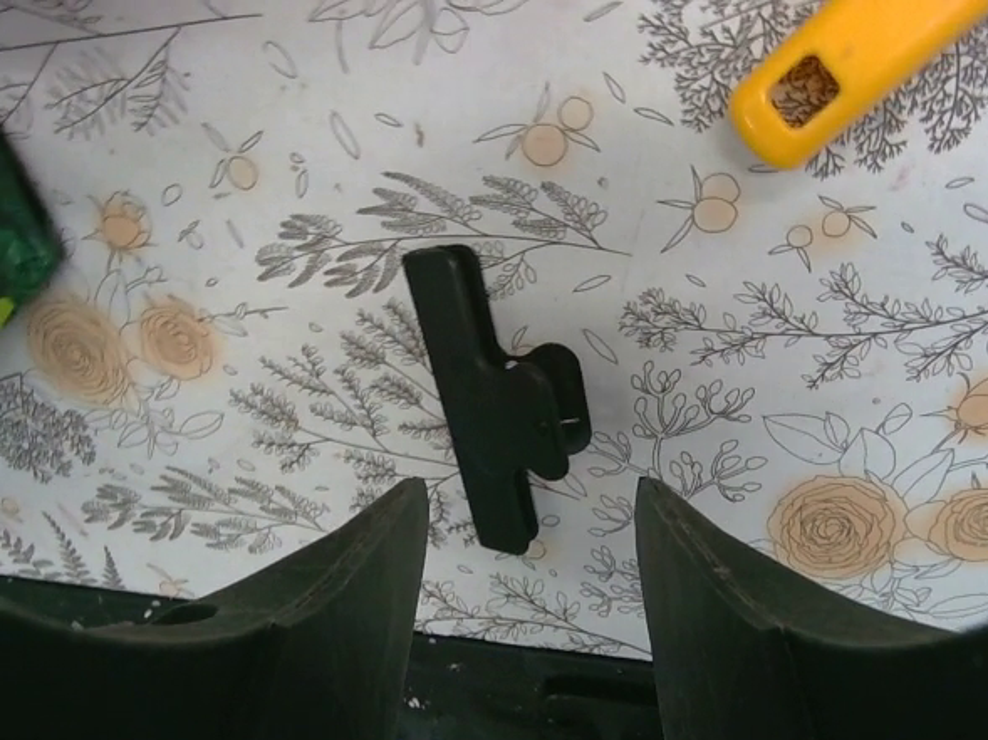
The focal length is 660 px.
Determine whether the gripper is lined up with the black clip to a tolerance of 0.7 cm.
No

Along the approach direction, how far is the black clip past the fingertips?
Around 3.9 cm

In the direction the gripper is pointing, how far off is the green bag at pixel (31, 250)?
Around 8.3 cm

The green bag left of the gripper?
Yes

